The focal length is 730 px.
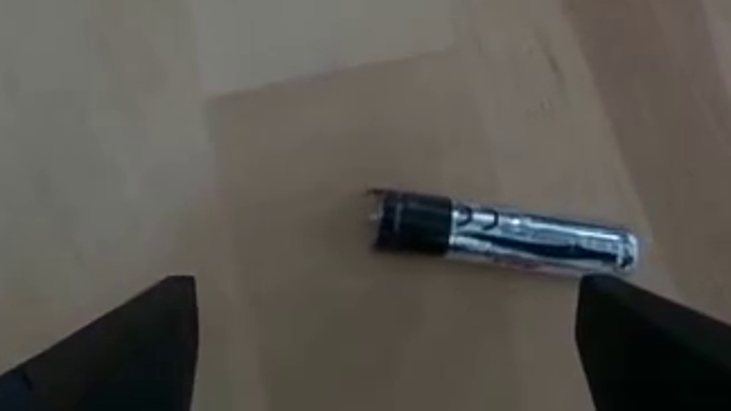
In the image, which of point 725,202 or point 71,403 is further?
point 725,202

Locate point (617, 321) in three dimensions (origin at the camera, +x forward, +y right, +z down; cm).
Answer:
(9.7, 3.2, 1.5)

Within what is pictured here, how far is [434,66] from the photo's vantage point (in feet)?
0.422

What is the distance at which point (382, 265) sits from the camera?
12.5cm

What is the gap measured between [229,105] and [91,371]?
0.201 feet

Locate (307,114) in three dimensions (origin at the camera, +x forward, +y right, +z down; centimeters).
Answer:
(12.5, -1.0, -1.6)

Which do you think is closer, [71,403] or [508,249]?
[71,403]

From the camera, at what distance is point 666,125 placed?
0.133 meters

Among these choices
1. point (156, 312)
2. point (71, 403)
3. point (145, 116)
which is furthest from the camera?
point (145, 116)

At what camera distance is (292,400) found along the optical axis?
12.1 centimetres

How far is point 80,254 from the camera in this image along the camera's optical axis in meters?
0.118

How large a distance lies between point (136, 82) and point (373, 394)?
6.6 centimetres

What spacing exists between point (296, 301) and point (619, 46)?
0.073 m

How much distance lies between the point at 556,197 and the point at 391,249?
0.030 meters

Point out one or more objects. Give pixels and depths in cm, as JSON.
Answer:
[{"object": "slim dark battery", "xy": [506, 238], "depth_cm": 12.5}]

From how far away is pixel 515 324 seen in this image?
127 mm

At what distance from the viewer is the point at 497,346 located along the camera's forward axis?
0.126 m

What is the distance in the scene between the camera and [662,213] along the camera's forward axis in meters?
0.132
